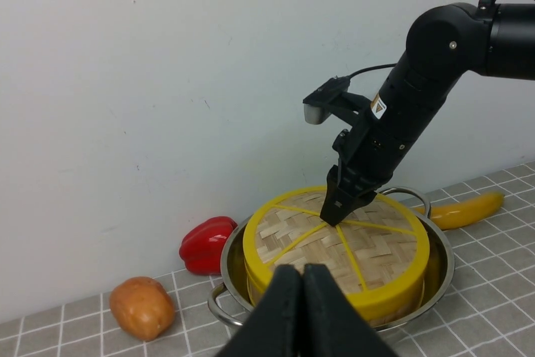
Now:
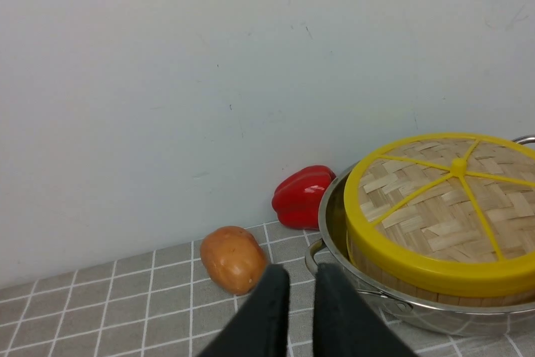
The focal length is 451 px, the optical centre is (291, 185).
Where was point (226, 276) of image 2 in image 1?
[136, 323]
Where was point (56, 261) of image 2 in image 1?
out of view
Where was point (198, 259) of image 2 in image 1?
[108, 310]
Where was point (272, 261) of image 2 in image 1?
[179, 306]
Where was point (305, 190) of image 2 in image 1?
[209, 239]
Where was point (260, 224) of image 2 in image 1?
[168, 273]
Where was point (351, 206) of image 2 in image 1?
[249, 250]
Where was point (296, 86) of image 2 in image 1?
[198, 149]
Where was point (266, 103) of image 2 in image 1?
[172, 163]
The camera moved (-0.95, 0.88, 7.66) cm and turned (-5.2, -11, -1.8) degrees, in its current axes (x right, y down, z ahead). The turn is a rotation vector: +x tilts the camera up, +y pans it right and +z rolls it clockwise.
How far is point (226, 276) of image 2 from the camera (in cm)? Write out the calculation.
Match in image 1: (136, 323)
Lens distortion: small
Corrected for the turn = (136, 323) rotated by (5.2, 11, 1.8) degrees = (227, 271)
Parallax in y = 271 - 276 = -5 px, too small to triangulate
Depth ~ 45.6 cm
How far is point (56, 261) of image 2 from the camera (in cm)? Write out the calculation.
Match in image 1: out of view, so can't triangulate
Depth ~ 55.0 cm
